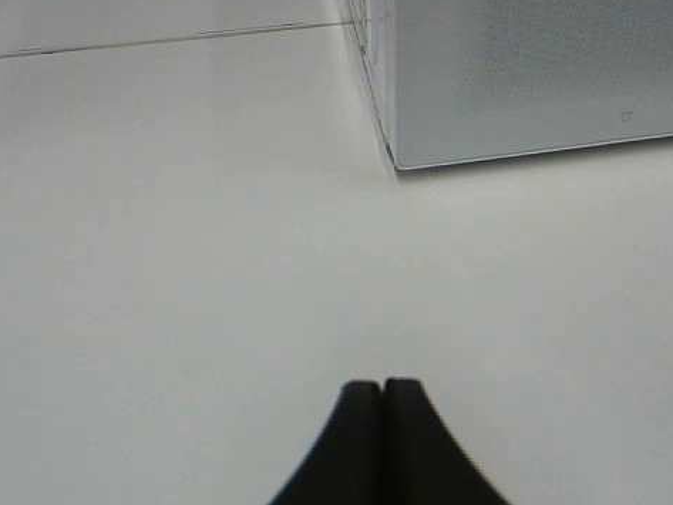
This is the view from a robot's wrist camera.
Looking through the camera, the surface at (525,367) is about 40 centimetres away.
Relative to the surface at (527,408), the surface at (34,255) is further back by 11 centimetres.
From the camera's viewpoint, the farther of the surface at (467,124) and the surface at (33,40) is the surface at (33,40).
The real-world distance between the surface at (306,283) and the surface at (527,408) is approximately 16 centimetres.
